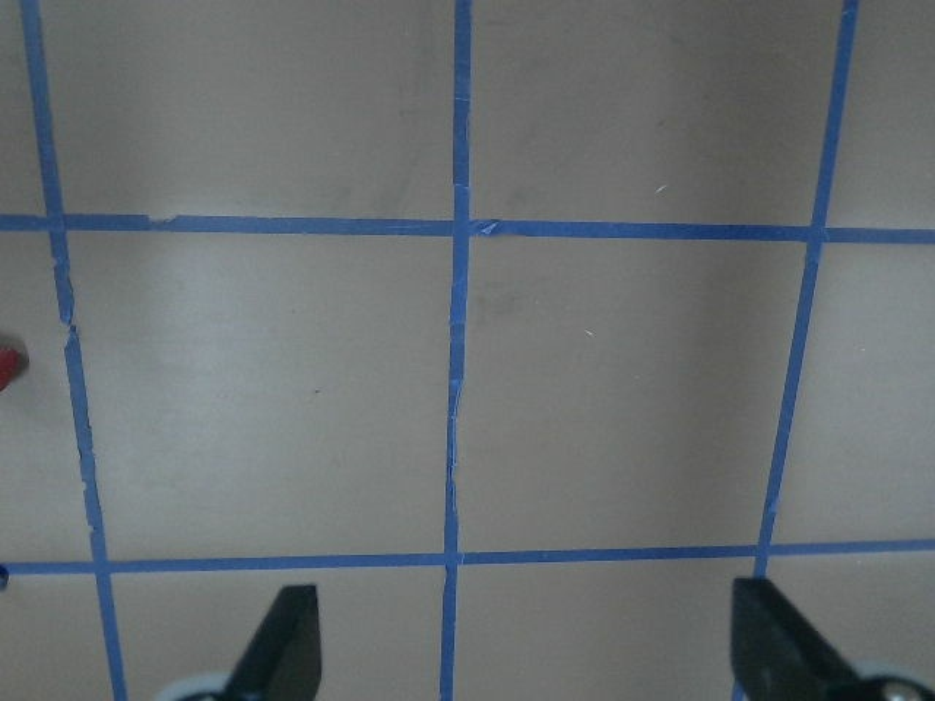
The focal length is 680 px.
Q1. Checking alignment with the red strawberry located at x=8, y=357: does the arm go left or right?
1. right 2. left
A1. 2

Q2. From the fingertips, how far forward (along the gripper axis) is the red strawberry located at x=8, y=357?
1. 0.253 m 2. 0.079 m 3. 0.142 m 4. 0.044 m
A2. 1

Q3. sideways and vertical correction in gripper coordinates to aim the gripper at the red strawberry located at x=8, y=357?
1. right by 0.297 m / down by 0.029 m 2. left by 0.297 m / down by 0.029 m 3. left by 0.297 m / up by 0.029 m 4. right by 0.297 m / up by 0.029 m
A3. 3

